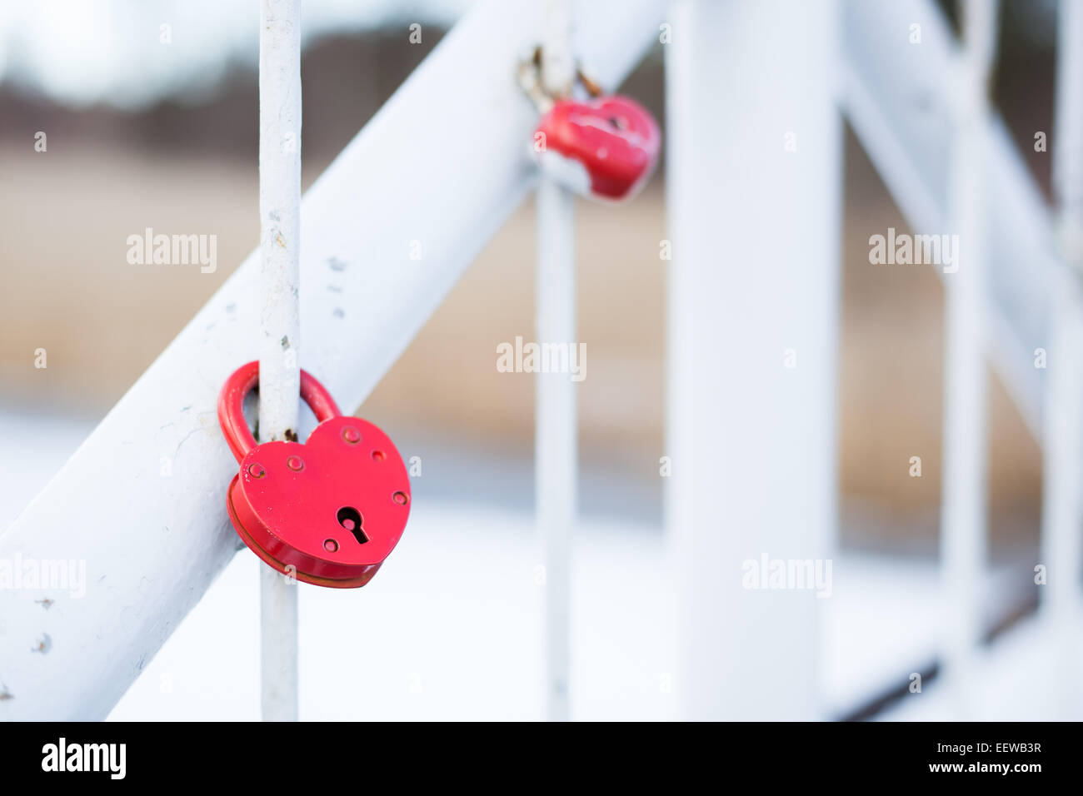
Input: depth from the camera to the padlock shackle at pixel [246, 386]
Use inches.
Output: 12.5 in.
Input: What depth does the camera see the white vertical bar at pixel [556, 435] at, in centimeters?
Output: 38.7 cm.
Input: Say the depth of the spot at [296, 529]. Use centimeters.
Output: 30.9 cm.
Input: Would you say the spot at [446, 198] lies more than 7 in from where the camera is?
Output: Yes.
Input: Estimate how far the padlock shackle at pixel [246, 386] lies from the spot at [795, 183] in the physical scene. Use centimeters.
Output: 21.2 cm.
